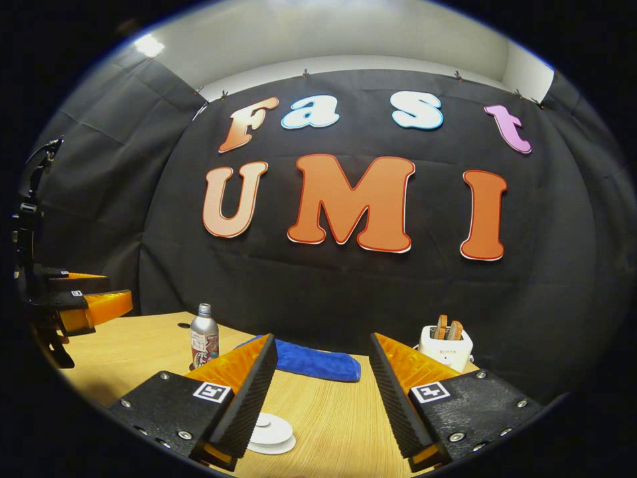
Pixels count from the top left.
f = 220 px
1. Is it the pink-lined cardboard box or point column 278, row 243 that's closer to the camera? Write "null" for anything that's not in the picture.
null
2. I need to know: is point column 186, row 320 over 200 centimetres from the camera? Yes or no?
no
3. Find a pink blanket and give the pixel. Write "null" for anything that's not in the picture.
null
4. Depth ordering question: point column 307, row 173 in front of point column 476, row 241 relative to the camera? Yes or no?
no
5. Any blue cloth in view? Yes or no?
yes
